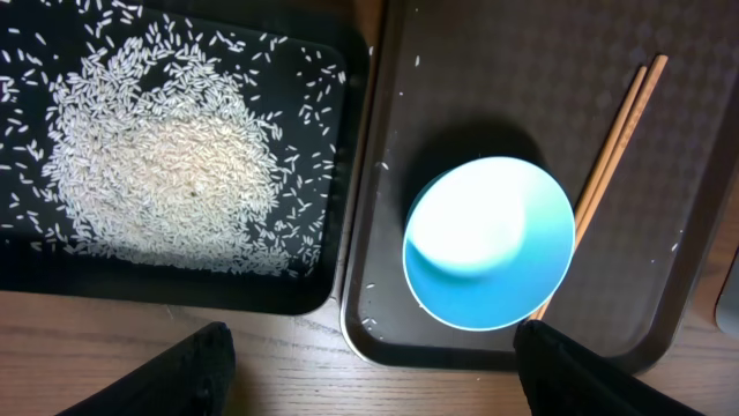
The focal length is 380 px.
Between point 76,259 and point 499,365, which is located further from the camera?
point 499,365

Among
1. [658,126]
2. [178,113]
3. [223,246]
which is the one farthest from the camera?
[658,126]

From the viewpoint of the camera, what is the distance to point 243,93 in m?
0.248

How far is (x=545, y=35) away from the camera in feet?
0.876

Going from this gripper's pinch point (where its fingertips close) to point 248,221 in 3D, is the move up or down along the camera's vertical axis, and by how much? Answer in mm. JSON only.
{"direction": "up", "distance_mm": 25}

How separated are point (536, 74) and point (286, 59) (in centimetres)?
17.8

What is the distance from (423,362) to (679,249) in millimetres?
244

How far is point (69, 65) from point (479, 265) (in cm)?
31.2

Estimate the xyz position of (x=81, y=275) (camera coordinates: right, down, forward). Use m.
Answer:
(-0.193, 0.044, 0.246)

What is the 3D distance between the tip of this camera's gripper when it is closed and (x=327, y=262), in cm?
18.6

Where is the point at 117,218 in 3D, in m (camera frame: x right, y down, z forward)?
(-0.173, 0.007, 0.253)

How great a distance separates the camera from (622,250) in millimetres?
317

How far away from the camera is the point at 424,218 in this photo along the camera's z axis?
28.2 cm

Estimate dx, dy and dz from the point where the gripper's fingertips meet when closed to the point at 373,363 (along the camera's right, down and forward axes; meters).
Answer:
(0.002, 0.087, 0.197)

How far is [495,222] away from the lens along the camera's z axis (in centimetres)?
29.2

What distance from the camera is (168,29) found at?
23.3 cm

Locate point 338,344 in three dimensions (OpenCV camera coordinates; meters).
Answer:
(-0.027, 0.111, 0.306)

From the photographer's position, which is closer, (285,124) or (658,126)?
(285,124)

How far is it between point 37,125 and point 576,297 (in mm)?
419

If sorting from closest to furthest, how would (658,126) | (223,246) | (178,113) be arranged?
(178,113) < (223,246) < (658,126)

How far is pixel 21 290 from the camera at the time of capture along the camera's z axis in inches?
8.55

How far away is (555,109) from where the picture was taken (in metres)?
0.281

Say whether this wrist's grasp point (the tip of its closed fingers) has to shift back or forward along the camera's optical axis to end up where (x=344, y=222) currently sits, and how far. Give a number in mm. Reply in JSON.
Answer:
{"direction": "forward", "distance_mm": 172}

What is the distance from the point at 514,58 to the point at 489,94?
0.031 m

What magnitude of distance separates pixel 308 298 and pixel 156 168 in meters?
0.135

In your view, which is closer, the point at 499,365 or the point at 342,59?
the point at 342,59

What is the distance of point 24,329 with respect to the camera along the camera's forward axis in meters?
0.267
